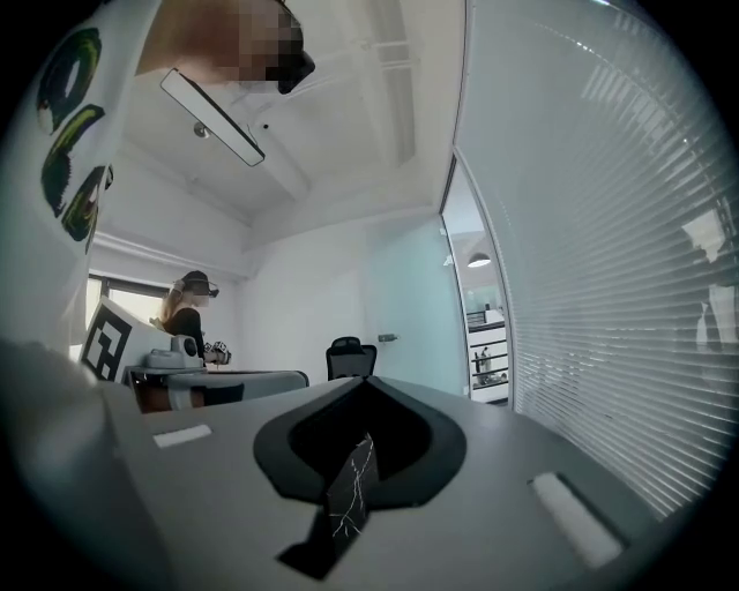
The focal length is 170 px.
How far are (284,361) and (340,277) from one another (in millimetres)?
1338

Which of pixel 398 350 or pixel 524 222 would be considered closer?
pixel 524 222

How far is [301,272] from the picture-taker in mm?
2194

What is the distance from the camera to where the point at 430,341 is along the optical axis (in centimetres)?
174.3

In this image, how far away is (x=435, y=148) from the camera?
1341mm

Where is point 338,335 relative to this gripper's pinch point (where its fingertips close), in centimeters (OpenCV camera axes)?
(-35.5, 45.7, 185.1)

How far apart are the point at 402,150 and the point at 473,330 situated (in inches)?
104.18

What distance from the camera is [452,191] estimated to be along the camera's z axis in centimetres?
148.0

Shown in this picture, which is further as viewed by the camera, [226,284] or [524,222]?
[226,284]

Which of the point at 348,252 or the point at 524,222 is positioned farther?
the point at 348,252

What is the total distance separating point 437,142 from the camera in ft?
4.102

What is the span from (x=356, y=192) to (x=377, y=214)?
513mm

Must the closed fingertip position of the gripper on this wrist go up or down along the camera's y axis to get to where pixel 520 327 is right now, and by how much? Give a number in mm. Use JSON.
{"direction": "down", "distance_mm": 130}

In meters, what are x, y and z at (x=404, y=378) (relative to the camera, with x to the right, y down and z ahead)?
(0.368, 0.928, 1.727)

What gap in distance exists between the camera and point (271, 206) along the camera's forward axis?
2582mm

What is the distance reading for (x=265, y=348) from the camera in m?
2.174

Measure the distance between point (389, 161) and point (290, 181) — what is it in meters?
1.444

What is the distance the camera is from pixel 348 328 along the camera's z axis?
1946mm

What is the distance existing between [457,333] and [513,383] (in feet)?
3.217

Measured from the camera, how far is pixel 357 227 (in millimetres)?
2099

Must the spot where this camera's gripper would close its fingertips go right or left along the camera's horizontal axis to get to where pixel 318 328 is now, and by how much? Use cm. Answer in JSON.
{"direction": "left", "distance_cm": 62.2}

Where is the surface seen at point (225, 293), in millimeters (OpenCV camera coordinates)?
(-2296, 40, 2303)

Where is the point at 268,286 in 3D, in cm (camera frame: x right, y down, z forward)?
(-146.9, -6.4, 230.5)

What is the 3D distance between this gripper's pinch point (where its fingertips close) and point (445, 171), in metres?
1.762

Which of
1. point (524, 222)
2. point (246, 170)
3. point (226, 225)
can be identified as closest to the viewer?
point (524, 222)

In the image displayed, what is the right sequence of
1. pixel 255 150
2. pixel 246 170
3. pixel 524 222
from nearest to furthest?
pixel 524 222, pixel 255 150, pixel 246 170

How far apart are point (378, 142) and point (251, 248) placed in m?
2.514
